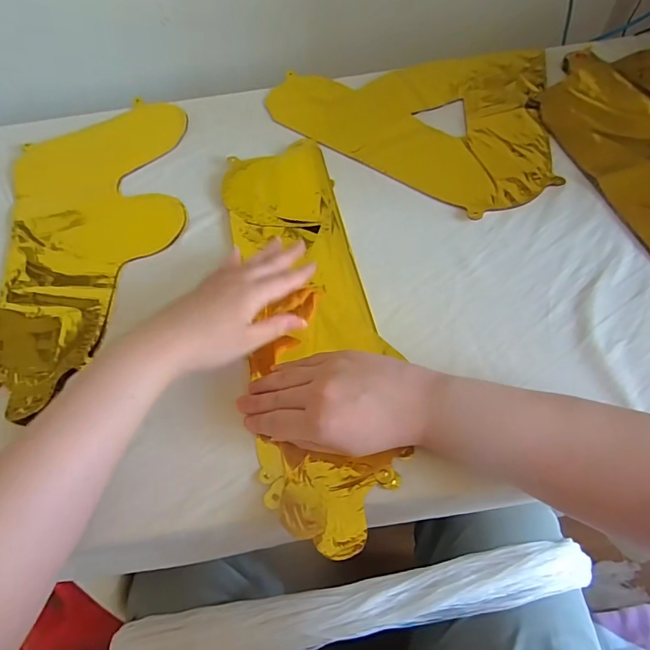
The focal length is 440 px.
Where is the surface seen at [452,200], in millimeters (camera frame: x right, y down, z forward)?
(141, -137, 482)

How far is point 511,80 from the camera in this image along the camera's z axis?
0.586 meters

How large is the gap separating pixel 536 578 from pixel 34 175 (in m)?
0.723

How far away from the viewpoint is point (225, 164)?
1.740 feet

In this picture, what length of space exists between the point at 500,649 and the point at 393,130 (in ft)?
1.903

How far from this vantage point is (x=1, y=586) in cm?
26.2

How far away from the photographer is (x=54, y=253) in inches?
19.00

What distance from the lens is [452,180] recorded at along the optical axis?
0.494 meters

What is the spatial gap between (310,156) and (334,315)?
0.734 feet

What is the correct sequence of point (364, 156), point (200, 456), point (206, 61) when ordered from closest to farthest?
point (200, 456) < point (364, 156) < point (206, 61)

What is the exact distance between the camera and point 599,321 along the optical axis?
39.6 centimetres

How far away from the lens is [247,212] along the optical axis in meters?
0.493

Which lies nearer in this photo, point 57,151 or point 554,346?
point 554,346

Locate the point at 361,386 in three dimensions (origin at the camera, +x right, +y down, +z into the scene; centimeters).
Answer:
(2.7, 4.5, 32.1)

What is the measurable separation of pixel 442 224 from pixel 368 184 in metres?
0.100

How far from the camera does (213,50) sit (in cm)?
89.5

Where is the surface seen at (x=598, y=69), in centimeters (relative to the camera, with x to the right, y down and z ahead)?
(35.0, -32.8, 56.0)

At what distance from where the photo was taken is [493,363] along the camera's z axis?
0.385 metres

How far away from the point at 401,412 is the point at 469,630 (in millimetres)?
302

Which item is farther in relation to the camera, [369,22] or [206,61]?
[206,61]

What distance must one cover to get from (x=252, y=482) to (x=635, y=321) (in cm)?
36.7

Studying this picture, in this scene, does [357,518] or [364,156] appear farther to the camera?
[364,156]

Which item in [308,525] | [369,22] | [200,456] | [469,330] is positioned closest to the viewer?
[308,525]
